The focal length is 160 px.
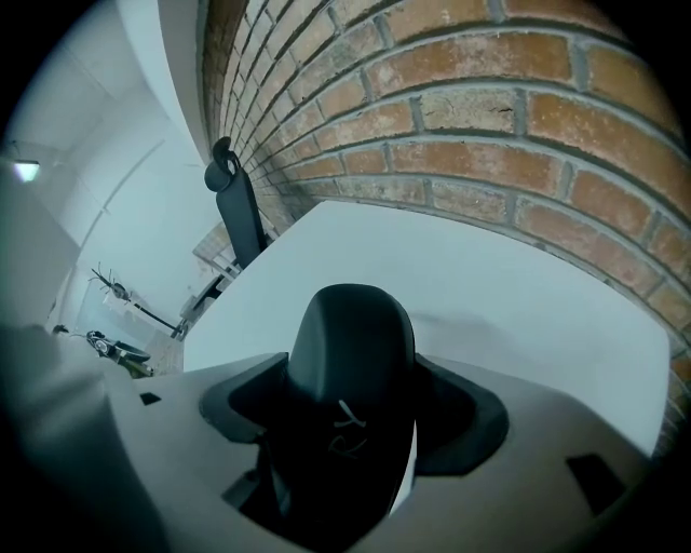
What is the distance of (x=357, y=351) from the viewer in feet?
0.28

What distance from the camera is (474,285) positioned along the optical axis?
165 millimetres

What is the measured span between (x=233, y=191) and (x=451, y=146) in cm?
68.1

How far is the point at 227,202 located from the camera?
59.5 centimetres

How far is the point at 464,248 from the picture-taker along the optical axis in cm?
19.5

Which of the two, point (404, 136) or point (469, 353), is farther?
point (404, 136)

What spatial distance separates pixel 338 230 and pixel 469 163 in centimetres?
25.8

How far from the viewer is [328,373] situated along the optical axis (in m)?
0.08

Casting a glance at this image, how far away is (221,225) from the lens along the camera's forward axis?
1366 millimetres

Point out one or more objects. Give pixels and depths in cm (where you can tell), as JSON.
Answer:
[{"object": "brick wall", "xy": [486, 120]}, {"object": "case", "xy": [352, 352], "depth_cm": 8.5}, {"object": "table", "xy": [518, 302]}]

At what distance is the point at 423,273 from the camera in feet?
0.67

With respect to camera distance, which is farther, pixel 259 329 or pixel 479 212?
pixel 259 329

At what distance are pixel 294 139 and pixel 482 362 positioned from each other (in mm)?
565

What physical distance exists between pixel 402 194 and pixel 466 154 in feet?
0.44

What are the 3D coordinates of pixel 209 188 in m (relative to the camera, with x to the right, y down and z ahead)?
(-0.679, -0.447, 0.607)

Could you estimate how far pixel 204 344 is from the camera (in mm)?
301

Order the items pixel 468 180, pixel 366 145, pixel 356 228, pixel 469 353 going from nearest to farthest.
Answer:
pixel 469 353
pixel 468 180
pixel 366 145
pixel 356 228

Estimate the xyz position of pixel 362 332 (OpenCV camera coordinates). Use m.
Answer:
(0.009, 0.031, 0.092)
